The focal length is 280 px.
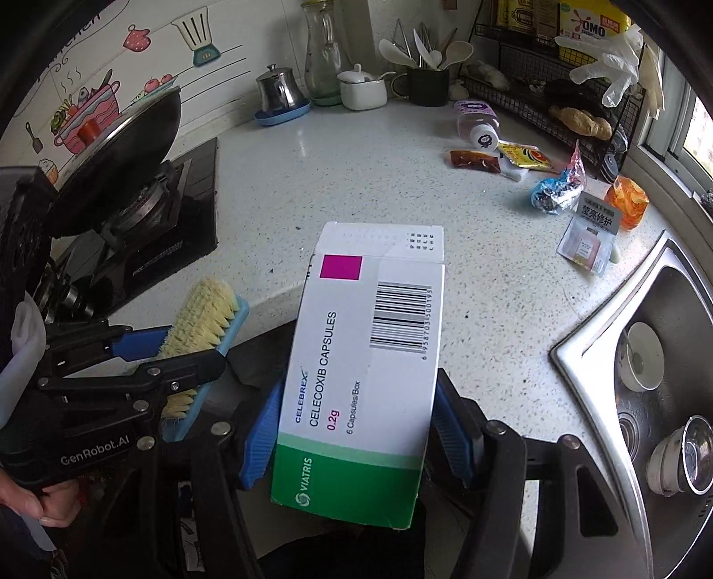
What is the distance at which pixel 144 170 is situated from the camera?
0.245 metres

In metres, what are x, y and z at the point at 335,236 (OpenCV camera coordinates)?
(-0.009, -0.032, 0.119)

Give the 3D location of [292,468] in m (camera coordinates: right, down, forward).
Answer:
(-0.024, 0.060, 0.086)

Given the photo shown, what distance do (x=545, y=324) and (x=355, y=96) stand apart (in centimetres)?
50.4

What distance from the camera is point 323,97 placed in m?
0.450

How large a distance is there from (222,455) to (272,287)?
0.192 meters

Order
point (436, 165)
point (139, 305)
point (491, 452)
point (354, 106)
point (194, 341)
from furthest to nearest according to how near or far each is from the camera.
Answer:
point (354, 106), point (436, 165), point (139, 305), point (194, 341), point (491, 452)

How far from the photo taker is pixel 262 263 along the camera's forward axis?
0.252 m

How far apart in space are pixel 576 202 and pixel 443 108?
360 mm

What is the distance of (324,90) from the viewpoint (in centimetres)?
43.4

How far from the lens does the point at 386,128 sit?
39.0 cm

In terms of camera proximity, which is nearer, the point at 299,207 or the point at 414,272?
the point at 414,272

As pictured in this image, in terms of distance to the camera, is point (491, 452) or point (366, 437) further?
point (366, 437)

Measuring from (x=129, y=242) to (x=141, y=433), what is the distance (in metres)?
0.387

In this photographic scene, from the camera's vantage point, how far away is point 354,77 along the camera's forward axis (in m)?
0.377

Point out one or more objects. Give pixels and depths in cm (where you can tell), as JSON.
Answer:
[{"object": "medicine box", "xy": [363, 356], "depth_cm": 9.8}, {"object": "sink", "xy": [669, 312]}, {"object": "table", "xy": [357, 169], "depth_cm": 32.0}]

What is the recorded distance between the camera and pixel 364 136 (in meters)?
0.378

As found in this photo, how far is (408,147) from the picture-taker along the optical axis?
35.4cm
